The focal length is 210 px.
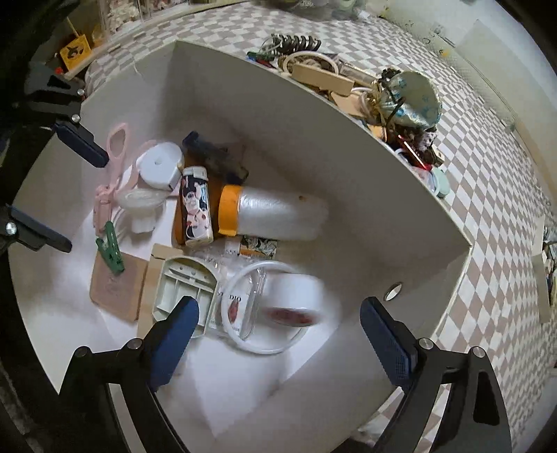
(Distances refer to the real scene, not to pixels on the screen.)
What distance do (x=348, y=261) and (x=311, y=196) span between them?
7.6 centimetres

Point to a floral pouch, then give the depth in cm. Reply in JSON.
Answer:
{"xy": [411, 99], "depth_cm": 20.6}

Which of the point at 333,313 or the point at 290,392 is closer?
the point at 290,392

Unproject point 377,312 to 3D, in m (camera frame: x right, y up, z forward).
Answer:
(0.045, -0.034, 0.089)

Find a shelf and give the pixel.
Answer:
[119,40]

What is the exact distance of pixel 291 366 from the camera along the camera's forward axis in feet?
0.581

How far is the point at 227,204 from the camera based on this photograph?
0.540 ft

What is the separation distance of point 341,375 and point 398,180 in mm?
129

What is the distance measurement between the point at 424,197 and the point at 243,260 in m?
0.151

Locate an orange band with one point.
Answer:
[229, 210]

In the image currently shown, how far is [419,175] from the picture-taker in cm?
21.2

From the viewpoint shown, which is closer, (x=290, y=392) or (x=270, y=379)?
(x=290, y=392)

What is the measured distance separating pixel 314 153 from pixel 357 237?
0.087 m

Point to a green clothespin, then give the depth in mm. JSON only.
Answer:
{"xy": [110, 251], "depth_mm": 162}

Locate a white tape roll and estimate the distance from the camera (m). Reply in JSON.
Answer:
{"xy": [292, 300], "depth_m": 0.140}

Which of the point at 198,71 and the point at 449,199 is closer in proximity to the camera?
the point at 198,71

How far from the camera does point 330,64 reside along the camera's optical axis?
23.2 cm

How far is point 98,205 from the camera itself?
16.6cm

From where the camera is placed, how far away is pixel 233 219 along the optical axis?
0.165 m

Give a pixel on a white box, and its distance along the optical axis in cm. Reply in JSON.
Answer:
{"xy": [313, 125], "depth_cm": 12.6}

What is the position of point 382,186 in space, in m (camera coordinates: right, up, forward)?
(0.064, 0.034, 0.123)

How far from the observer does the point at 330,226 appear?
0.208 metres

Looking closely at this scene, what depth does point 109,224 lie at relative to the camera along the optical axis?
0.168 metres
